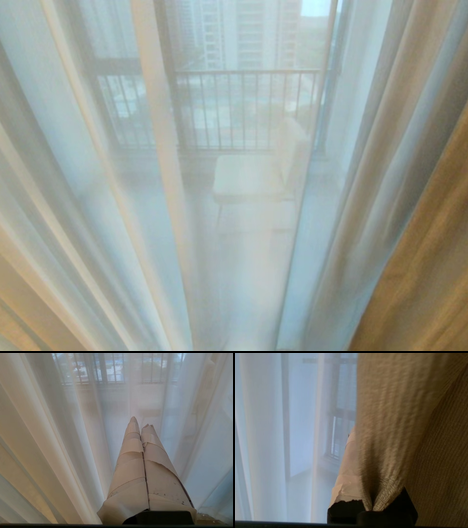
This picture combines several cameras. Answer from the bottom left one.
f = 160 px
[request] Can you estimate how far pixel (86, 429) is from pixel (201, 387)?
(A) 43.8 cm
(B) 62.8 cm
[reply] (A)
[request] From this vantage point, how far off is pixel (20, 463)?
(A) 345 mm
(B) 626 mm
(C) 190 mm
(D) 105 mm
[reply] (B)
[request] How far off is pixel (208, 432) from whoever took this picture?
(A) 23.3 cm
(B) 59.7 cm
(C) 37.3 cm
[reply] (B)
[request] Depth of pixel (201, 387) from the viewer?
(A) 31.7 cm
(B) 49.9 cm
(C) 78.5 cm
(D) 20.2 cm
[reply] (B)
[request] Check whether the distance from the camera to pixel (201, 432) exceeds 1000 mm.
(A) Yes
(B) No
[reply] (B)
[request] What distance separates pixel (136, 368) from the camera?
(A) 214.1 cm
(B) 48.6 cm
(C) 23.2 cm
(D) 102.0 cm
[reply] (B)
